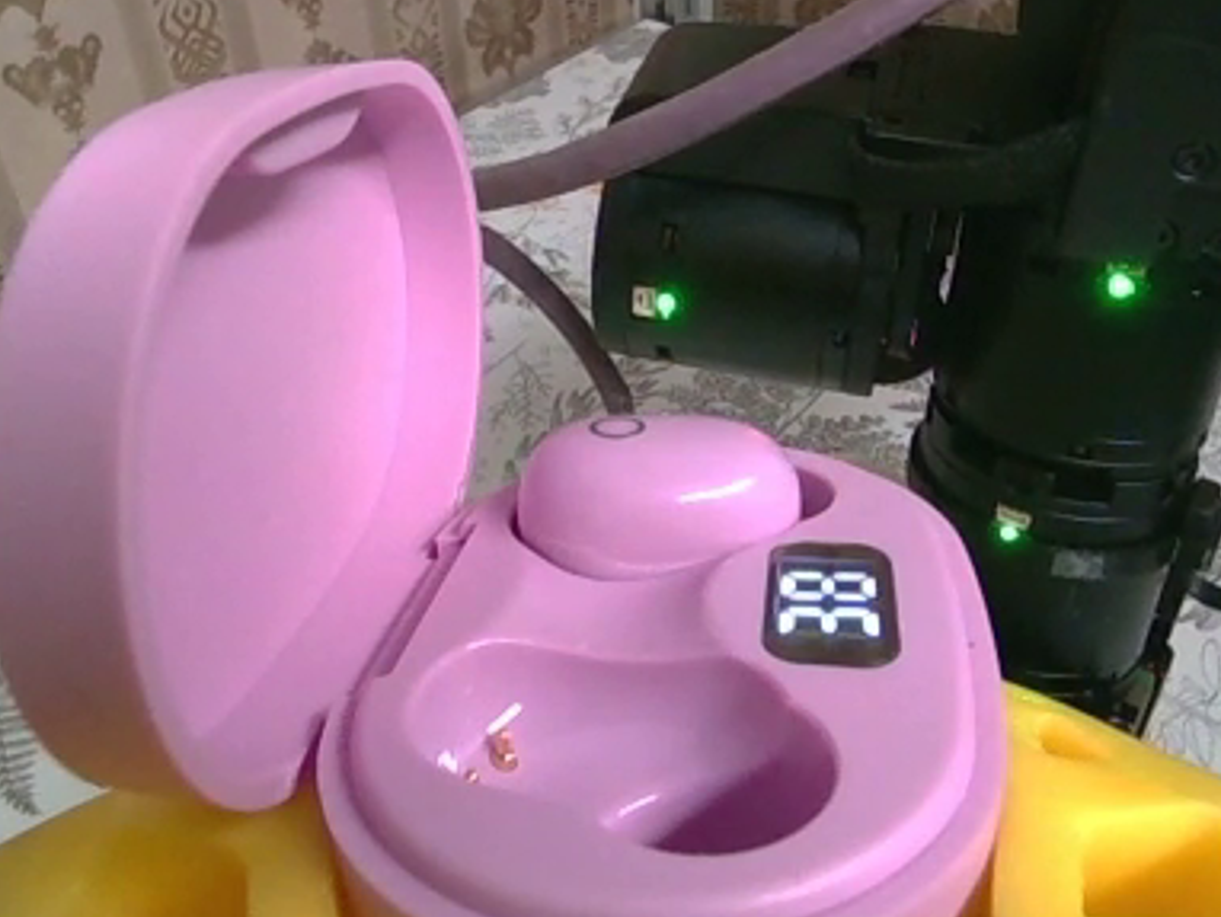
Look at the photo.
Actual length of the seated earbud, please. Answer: close to 22 mm
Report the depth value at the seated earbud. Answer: The depth is 92 mm.
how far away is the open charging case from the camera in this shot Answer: Approximately 66 mm.
